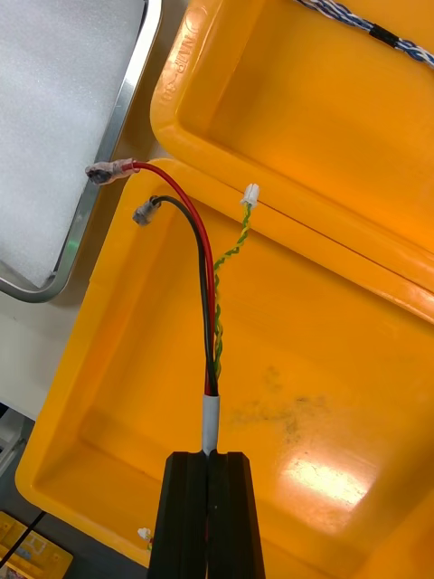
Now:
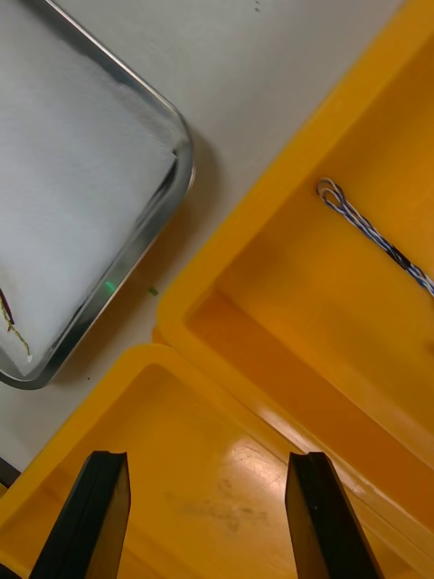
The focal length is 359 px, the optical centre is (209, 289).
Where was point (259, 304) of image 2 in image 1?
[257, 140]
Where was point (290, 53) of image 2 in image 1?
out of view
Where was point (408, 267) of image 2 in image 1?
[396, 42]
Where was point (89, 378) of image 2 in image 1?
hidden
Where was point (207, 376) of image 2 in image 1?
[216, 178]
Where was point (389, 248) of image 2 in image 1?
[371, 27]
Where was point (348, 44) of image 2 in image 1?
out of view
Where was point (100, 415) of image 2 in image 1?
[117, 272]
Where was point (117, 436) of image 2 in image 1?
[147, 349]
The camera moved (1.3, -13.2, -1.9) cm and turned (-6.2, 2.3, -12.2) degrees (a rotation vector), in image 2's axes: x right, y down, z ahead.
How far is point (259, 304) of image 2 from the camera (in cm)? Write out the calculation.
In image 1: (257, 140)
Lens distortion: small
Corrected for the turn = (257, 140) rotated by (6.2, -2.3, 12.2) degrees = (281, 106)
Shift in y = 106 - 304 = -198 px
Pixels from centre = 106 - 289 = -183 px
Depth = (focal length · move down - pixels from centre · move ahead) / shift = (359 · (-13.2) - (-183) · (-1.9)) / (-198) = (-4738.8 - 347.7) / (-198) = -5086.5 / (-198) = 25.7 cm
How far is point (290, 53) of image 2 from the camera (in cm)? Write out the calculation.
In image 1: out of view, so can't triangulate
Estimated depth ≈ 20.3 cm
